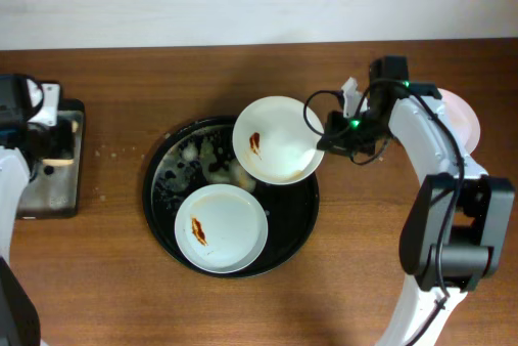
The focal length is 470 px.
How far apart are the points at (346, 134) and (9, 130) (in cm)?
55.1
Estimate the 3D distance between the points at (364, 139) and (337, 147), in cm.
5.0
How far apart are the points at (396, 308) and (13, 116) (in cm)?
59.3
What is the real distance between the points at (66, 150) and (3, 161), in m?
0.22
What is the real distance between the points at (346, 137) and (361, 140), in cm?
2.7
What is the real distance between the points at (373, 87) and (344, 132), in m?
0.09
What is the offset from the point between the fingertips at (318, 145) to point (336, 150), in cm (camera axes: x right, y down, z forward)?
1.4, 1.6, -8.4
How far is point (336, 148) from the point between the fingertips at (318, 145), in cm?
9.5
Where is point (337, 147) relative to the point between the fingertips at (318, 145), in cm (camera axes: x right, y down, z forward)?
1.1, 1.2, -9.9
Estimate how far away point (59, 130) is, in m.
0.77
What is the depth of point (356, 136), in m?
0.81
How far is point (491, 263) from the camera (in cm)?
52.9
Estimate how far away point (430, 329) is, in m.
0.60
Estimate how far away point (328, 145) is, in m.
0.84
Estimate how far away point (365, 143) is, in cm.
81.8
